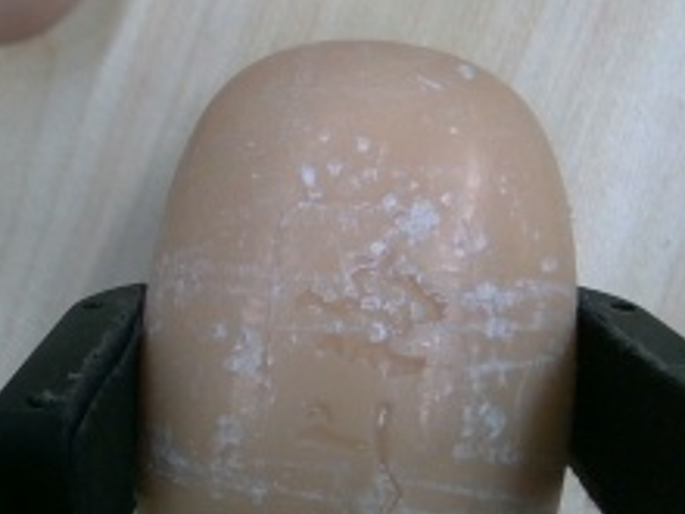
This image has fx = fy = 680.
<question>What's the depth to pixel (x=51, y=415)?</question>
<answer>2.5 inches</answer>
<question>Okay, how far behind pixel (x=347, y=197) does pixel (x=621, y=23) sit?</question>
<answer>2.5 inches</answer>
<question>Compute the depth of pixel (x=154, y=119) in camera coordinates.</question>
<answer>5.1 inches</answer>
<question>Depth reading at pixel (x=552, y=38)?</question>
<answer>5.4 inches</answer>
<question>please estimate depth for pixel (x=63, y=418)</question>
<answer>2.5 inches</answer>
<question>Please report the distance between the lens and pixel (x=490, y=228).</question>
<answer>3.0 inches</answer>
